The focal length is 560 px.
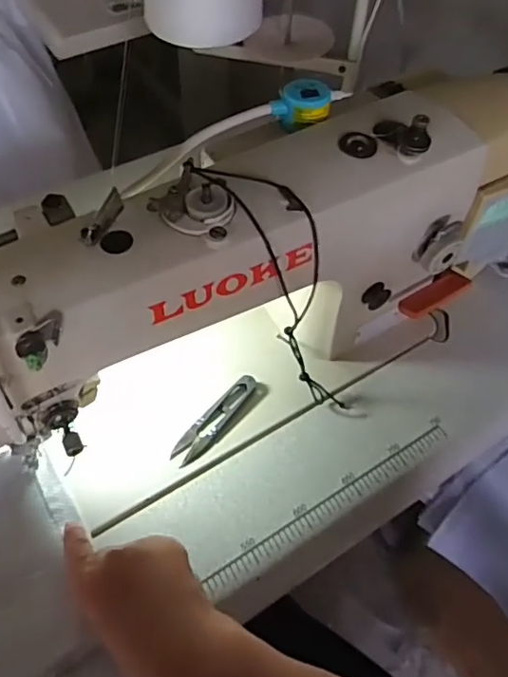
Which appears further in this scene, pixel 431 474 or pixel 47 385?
pixel 431 474

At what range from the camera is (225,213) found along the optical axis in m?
0.37

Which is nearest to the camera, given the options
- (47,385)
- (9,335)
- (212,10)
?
(9,335)

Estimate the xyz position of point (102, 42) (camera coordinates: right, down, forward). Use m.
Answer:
(-0.274, -0.535, 0.939)

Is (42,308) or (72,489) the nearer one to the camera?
(42,308)

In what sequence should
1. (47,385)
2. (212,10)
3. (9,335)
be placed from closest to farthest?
(9,335), (47,385), (212,10)

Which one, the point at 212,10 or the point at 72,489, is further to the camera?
the point at 212,10

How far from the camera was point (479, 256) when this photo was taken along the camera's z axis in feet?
1.85

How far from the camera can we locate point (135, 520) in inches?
19.18

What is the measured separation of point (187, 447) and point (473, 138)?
0.36 m

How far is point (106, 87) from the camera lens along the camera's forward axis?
185.7cm

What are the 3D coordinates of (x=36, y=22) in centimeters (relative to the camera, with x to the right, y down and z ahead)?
(-45.4, -65.9, 107.3)

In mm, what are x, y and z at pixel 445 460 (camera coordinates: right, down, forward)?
(172, 106, 541)

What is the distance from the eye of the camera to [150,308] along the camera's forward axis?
1.204 feet

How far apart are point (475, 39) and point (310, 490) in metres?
0.81

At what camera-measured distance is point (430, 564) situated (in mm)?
1144

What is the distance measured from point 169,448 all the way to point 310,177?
0.27 metres

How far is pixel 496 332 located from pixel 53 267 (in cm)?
45.5

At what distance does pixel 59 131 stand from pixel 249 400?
0.69 m

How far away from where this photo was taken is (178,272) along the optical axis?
1.197ft

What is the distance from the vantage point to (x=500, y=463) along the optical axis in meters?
0.77

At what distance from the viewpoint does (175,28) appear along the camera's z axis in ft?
2.42

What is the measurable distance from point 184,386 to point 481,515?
0.46m
